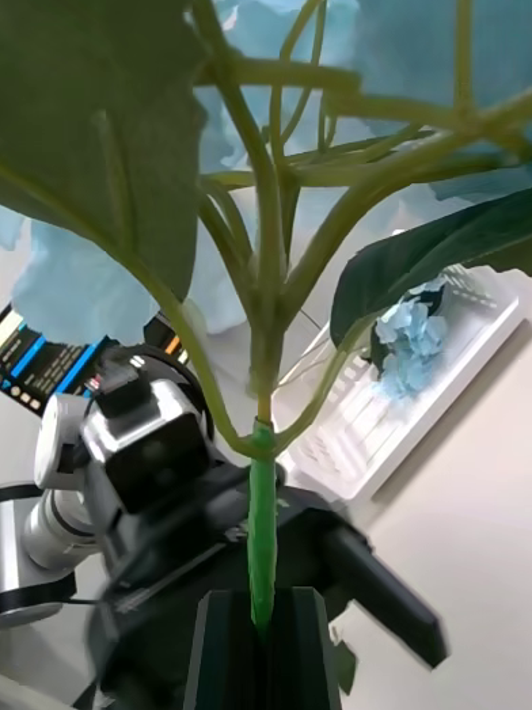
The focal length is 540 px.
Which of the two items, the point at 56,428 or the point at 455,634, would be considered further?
the point at 455,634

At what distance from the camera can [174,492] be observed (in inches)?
10.16

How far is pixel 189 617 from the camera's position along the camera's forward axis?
20.7 cm

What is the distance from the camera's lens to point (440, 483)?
2.068 feet

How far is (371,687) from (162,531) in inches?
16.85

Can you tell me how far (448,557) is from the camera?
55.6 cm

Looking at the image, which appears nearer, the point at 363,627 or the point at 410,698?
the point at 410,698

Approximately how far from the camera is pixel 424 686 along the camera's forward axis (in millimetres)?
493

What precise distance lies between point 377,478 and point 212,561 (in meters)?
0.498

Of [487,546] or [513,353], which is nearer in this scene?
[487,546]

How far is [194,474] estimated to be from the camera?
26.7cm

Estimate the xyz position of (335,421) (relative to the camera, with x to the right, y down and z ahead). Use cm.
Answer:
(11.6, 11.0, 89.6)

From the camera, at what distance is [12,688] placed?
2694mm

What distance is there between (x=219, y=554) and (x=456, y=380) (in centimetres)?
51.0

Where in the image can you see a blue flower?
[477,54]

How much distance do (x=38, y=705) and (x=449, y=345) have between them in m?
3.037

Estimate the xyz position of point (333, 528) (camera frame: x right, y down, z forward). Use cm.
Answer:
(2.9, 7.7, 23.8)

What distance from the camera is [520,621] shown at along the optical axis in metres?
0.457
